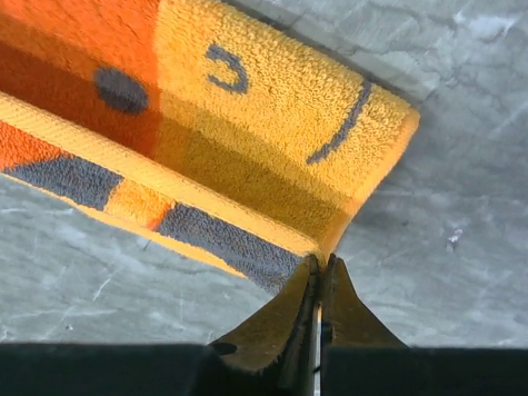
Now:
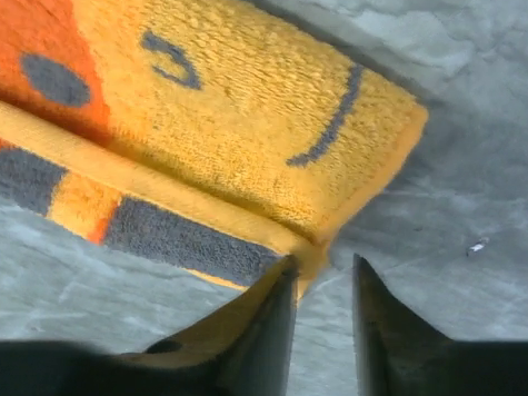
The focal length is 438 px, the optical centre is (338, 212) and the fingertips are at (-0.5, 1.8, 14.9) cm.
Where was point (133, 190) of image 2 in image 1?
[184, 198]
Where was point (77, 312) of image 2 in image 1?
[108, 309]
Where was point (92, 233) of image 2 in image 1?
[144, 230]
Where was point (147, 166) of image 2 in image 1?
[188, 175]
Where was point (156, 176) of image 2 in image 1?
[198, 186]
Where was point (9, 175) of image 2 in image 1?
[69, 178]
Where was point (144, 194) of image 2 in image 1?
[194, 203]
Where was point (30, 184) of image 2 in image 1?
[88, 186]
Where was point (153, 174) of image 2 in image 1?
[195, 184]
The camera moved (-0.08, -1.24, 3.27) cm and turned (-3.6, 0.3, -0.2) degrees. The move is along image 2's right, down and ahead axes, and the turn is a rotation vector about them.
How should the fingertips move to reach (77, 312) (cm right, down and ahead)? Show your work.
Same point in image 1: (108, 309)
Lens distortion: small
With the camera's turn undone = (108, 309) rotated by (3.6, -0.3, 0.2) degrees = (108, 280)
Shift in y = 280 − 312 = -32 px
Pixels from centre = 280 − 212 = 68 px
Depth = (focal length × move down − pixels from centre × move ahead) ÷ shift = (438 × (-1.24) − 68 × 3.27) ÷ (-32) = (-543.12 − 222.36) ÷ (-32) = -765.48 ÷ (-32) = 23.9 cm
Right of the camera ≈ -14.5 cm
Down from the camera ≈ 5.5 cm
Offset = (right, down, depth) − fingertips = (-14.5, 5.5, 23.9) − (-0.5, 1.8, 14.9) = (-14.0, 3.7, 9.0) cm
Between the fingers? no
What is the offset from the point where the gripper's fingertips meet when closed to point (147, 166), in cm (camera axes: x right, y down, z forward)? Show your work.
Same point in image 1: (188, 175)
Lens distortion: small
With the camera's turn undone = (188, 175) rotated by (3.6, -0.3, 0.2) degrees = (184, 146)
Shift in x = 184 − 147 = 37 px
Pixels from centre = 184 − 338 = -154 px
Depth = (focal length × move right − pixels from centre × move ahead) ÷ shift = (438 × (-0.08) − (-154) × 3.27) ÷ 37 = (-35.04 − (-503.58)) ÷ 37 = 468.54 ÷ 37 = 12.7 cm
Right of the camera = (x − centre x) × depth ÷ focal length = (147 − 338) × 12.7 ÷ 438 = -5.5 cm
Down from the camera = (y − centre y) × depth ÷ focal length = (166 − 212) × 12.7 ÷ 438 = -1.3 cm
Offset = (right, down, depth) − fingertips = (-5.5, -1.3, 12.7) − (-0.5, 1.8, 14.9) = (-5.0, -3.1, -2.2) cm
Between the fingers? no
